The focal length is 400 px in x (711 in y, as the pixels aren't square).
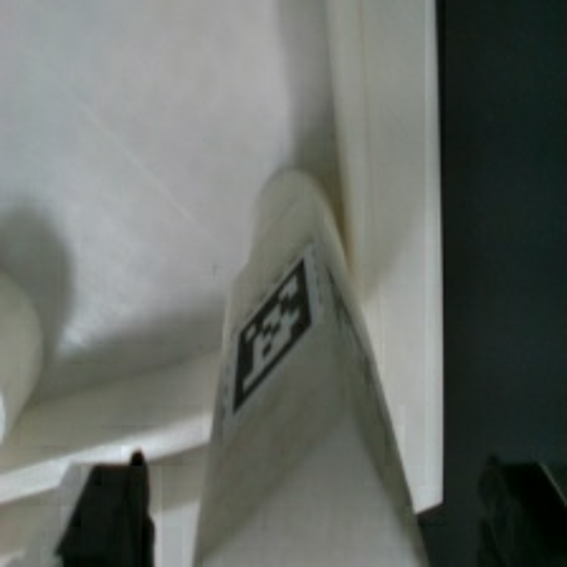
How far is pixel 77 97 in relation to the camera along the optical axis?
139 mm

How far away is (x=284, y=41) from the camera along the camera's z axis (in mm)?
138

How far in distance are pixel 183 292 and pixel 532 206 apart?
0.449ft

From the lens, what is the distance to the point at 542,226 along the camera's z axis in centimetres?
15.8

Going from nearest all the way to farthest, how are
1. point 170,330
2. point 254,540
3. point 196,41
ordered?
1. point 254,540
2. point 196,41
3. point 170,330

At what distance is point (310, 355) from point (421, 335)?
69 millimetres

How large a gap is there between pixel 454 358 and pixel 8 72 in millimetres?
178

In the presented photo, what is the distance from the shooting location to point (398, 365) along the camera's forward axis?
0.137 m

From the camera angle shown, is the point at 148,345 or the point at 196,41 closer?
the point at 196,41

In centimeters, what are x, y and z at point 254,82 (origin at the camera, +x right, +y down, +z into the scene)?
(-1.2, -3.9, 14.0)

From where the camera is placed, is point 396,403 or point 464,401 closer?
point 396,403

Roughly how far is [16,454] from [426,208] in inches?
6.09

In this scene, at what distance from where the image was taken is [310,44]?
0.138 metres

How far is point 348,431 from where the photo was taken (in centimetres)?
6.4

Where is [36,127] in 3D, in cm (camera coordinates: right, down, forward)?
(-8.8, -3.0, 14.1)

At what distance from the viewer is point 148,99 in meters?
0.140

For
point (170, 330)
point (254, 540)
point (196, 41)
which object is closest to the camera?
point (254, 540)

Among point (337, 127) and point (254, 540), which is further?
point (337, 127)

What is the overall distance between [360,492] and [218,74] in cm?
10.2

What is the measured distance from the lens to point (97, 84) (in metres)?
0.139

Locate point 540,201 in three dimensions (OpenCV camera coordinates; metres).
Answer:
(0.098, -0.017, 0.155)

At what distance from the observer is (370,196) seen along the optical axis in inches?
4.89

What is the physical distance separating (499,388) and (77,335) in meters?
0.175
